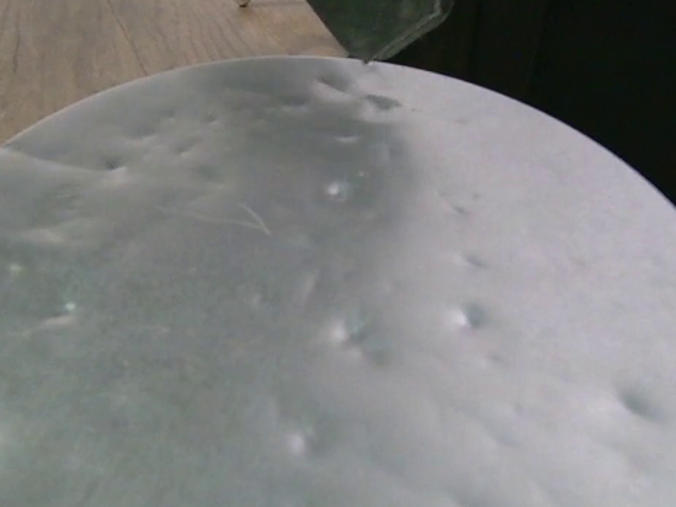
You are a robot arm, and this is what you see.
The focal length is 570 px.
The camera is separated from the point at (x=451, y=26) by 13 centimeters.
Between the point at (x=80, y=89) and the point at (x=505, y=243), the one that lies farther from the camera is the point at (x=80, y=89).
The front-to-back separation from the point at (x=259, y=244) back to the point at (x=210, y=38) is 26 centimeters.
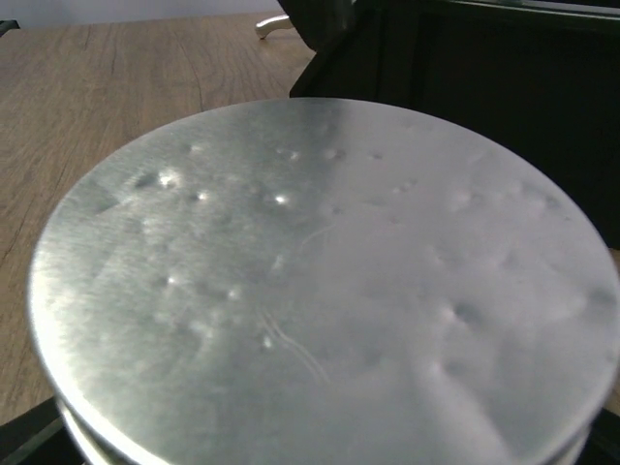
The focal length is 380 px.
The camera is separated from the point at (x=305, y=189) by 6 centimeters.
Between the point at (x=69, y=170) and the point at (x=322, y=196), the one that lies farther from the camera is the point at (x=69, y=170).
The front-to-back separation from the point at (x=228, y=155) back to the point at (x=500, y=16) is 5 centimeters.
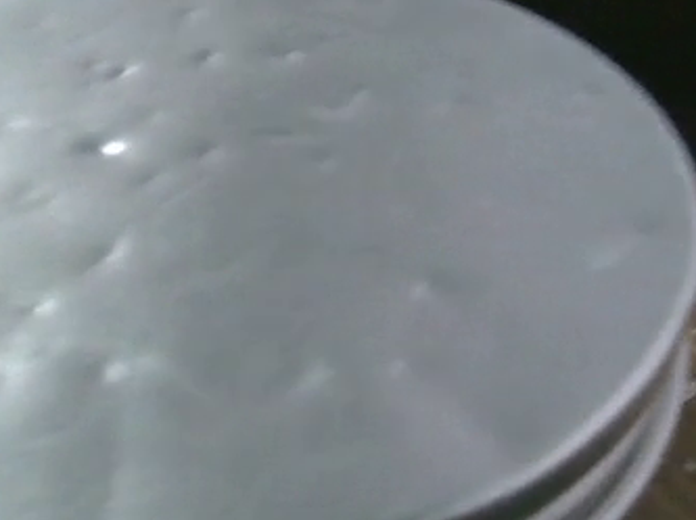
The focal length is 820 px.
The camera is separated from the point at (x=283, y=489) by 4 centimeters.
